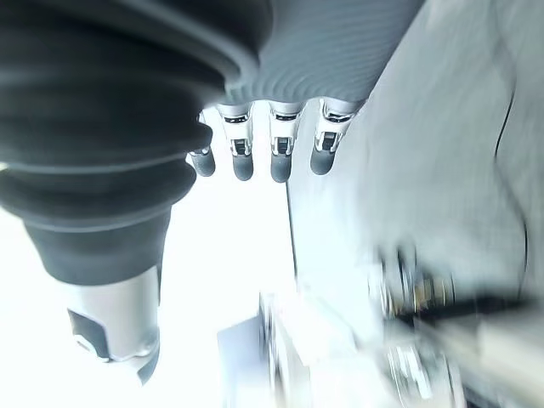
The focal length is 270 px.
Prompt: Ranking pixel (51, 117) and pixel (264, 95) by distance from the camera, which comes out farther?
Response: pixel (264, 95)

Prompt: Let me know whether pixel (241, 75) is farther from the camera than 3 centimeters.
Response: yes

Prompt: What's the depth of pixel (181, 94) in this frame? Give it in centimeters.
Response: approx. 6.1 centimeters

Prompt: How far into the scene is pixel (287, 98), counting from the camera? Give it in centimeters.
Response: approx. 10.2 centimeters

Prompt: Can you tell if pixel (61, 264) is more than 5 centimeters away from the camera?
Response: yes

